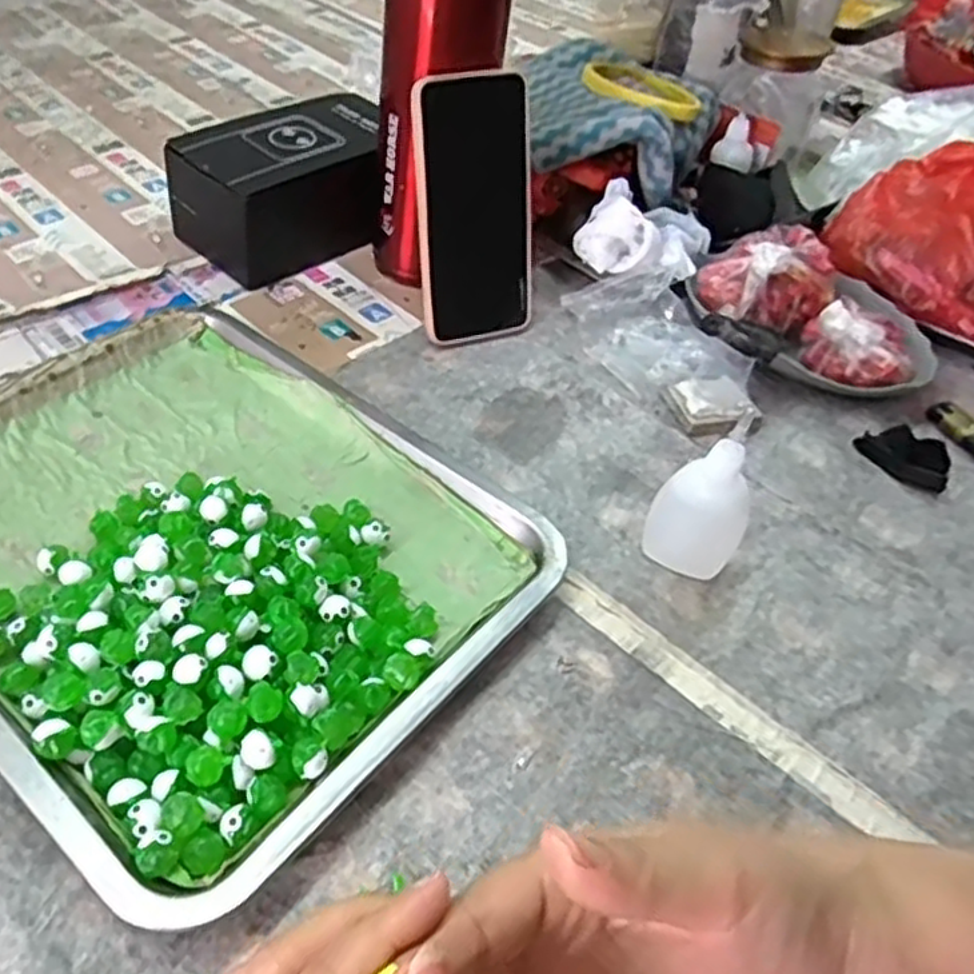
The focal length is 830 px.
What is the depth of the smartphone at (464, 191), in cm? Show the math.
Opposite edges: (467, 72), (479, 340)
Actual size across the line of sight ≈ 17.6 cm
Apparent size = √((479 − 467)² + (340 − 72)²) = 268 px
Depth = focal length × actual size ÷ apparent size = 830 × 17.6 ÷ 268 = 54.5 cm
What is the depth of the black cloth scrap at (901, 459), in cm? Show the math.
Opposite edges: (853, 439), (947, 484)
Actual size across the line of sight ≈ 6.4 cm
Apparent size = √((947 − 853)² + (484 − 439)²) = 104 px
Depth = focal length × actual size ÷ apparent size = 830 × 6.4 ÷ 104 = 51.1 cm
